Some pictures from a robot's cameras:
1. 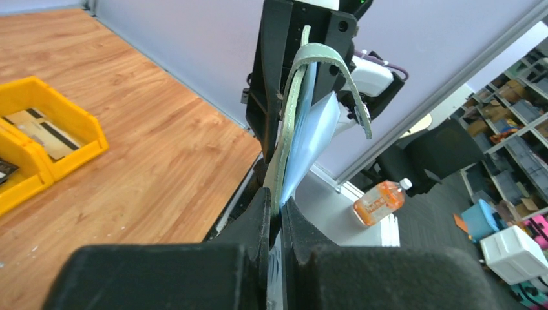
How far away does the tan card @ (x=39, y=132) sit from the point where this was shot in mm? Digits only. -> 527
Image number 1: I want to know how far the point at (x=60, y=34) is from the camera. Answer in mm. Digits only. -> 731
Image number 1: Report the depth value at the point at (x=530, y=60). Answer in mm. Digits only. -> 5072
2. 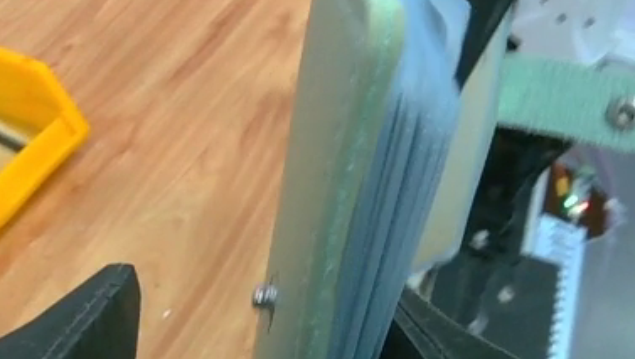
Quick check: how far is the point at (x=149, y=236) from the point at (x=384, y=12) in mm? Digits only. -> 508
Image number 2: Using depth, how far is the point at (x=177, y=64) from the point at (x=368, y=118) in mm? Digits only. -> 649
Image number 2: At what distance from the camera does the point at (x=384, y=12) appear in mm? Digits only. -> 78
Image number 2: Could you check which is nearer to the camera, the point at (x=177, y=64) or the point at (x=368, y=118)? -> point at (x=368, y=118)
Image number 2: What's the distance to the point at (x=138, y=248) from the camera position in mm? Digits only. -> 553
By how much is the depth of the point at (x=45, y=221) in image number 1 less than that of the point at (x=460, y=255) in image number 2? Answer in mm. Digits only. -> 150
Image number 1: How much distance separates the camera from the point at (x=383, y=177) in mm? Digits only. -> 2452
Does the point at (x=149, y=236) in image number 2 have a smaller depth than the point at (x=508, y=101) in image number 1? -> yes
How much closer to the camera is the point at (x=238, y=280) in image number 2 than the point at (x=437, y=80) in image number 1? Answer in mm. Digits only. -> 198
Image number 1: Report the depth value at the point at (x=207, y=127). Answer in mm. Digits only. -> 823
